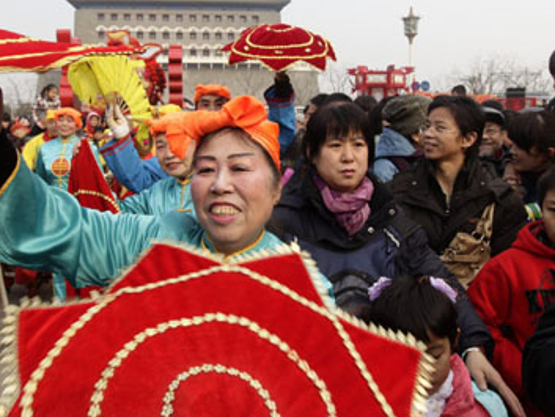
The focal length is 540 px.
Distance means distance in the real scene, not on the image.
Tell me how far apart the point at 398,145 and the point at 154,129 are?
5.76 ft

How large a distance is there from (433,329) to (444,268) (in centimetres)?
53

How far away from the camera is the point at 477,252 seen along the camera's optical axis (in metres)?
2.94

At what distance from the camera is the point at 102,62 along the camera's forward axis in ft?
8.90

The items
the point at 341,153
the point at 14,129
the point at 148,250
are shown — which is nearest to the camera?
the point at 148,250

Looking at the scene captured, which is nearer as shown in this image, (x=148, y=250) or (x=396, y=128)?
(x=148, y=250)

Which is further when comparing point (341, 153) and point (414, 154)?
point (414, 154)

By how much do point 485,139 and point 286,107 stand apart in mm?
2081

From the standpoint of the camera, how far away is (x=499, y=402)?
2029 mm

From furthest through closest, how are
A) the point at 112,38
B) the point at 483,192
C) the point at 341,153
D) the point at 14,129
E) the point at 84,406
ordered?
the point at 14,129, the point at 112,38, the point at 483,192, the point at 341,153, the point at 84,406

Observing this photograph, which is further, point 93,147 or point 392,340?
point 93,147

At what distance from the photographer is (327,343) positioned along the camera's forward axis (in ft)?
2.62

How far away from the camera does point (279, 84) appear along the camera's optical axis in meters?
3.88

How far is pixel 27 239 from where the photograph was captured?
4.10 feet

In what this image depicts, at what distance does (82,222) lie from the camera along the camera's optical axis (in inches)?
55.0

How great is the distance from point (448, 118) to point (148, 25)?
57738mm

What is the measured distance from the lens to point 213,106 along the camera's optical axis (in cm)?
474

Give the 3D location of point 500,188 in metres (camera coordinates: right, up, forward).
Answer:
(1.20, 0.11, 3.09)

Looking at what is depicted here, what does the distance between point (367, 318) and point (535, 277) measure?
81 centimetres

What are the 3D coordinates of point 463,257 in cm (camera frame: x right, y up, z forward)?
(96, -26, 293)

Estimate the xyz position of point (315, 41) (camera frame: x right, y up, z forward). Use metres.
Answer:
(0.30, 1.37, 4.52)

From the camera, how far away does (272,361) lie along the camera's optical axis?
75 centimetres

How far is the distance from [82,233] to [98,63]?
159 cm
